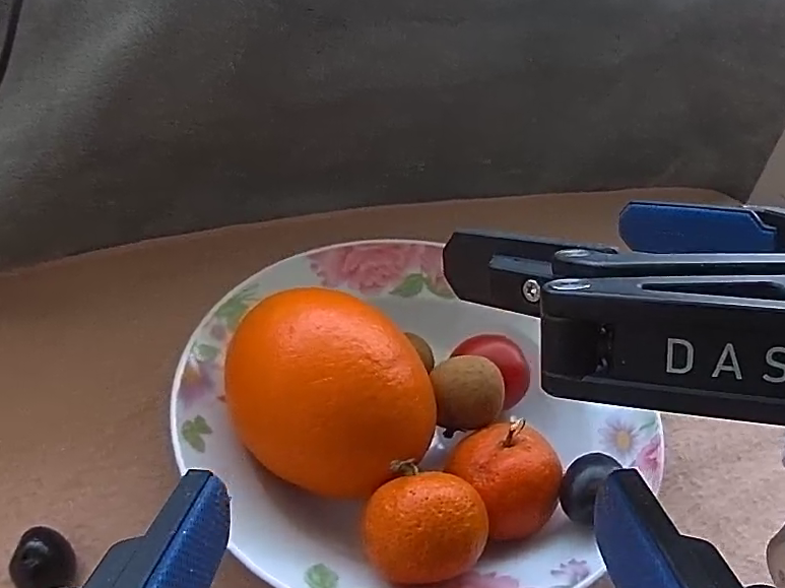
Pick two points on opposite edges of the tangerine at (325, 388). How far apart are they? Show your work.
Real size ≈ 6.3 cm
Endpoints: (245, 448), (403, 332)
Size in the image = √((403 − 245)² + (448 − 332)²) = 196 px
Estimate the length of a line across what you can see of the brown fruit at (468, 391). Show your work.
Real size ≈ 2.5 cm
Endpoints: (463, 356), (474, 428)
Size in the image = √((474 − 463)² + (428 − 356)²) = 73 px
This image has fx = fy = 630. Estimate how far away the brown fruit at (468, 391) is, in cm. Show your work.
Distance from the camera = focal length × real size / size in the image = 630 × 2.5 / 73 = 21.6 cm
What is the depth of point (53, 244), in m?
0.255
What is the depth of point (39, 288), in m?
0.261
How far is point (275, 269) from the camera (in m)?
0.261
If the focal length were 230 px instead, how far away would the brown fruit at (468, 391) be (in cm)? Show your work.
Distance from the camera = focal length × real size / size in the image = 230 × 2.5 / 73 = 7.9 cm
